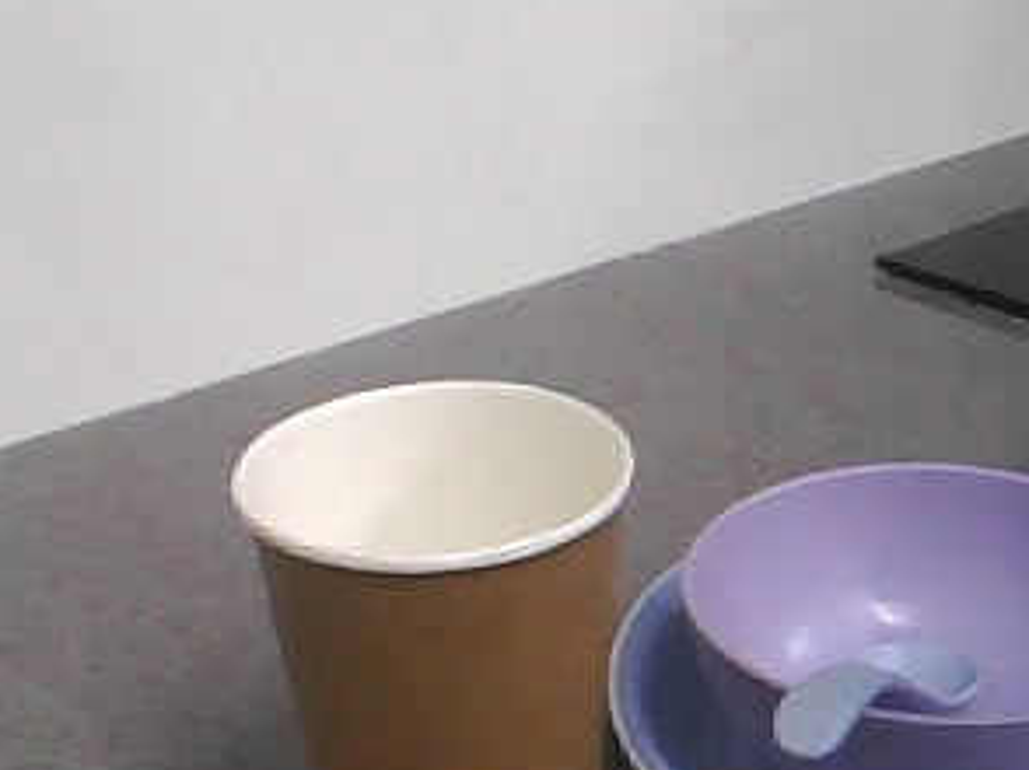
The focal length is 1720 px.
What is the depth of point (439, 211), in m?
0.80
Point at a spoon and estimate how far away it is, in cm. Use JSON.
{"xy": [824, 708], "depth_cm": 38.3}
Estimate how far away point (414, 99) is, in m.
0.78
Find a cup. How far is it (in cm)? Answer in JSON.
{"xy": [435, 523], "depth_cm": 42.0}
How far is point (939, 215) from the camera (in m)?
0.92
